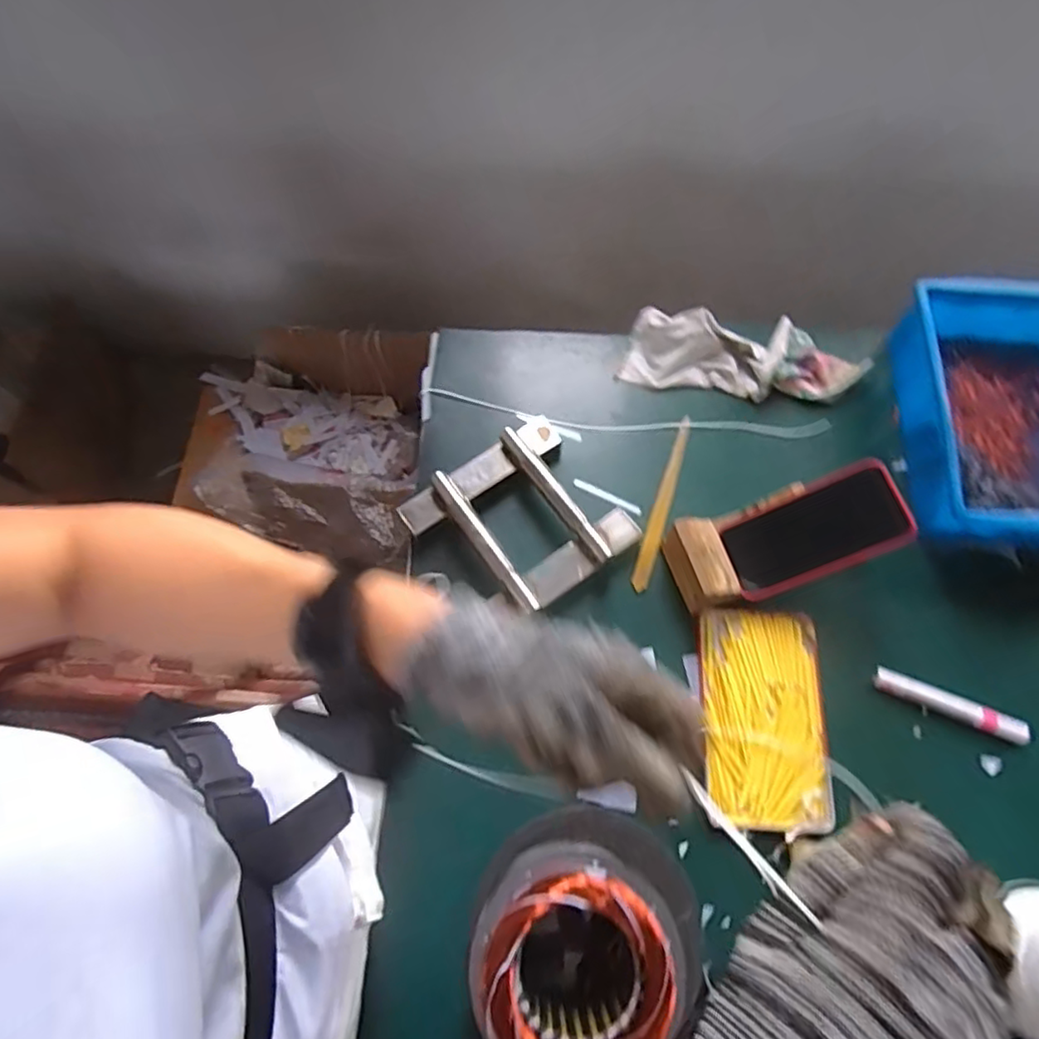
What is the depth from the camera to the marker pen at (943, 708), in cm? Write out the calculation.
Edges: (873, 675), (1031, 738)
Real span across the view: about 16.4 cm
Apparent span = sqrt((1031 - 873)^2 + (738 - 675)^2) = 170 px
Focal length: about 640 px
Depth = focal length * real span / apparent span = 640 * 16.4 / 170 = 61.7 cm
